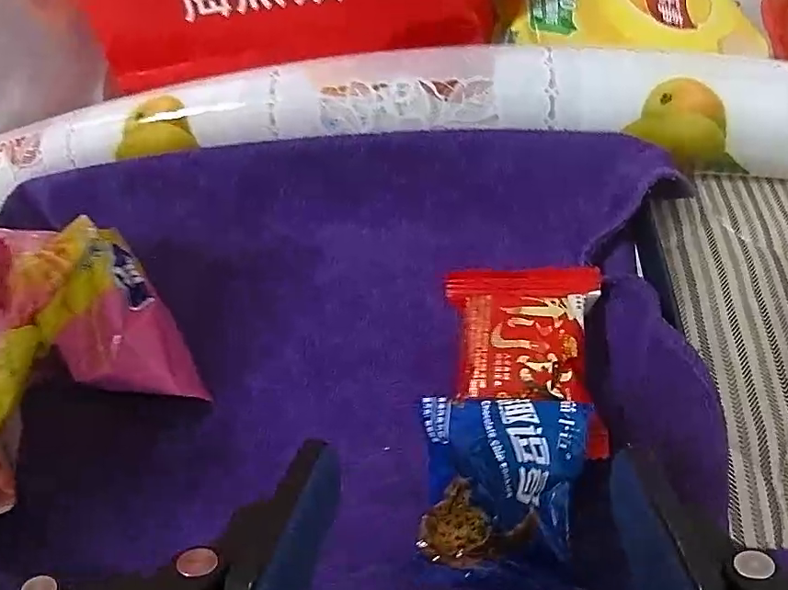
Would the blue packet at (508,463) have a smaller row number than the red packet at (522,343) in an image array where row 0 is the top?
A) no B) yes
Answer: A) no
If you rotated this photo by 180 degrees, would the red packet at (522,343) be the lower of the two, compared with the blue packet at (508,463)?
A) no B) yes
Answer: B) yes
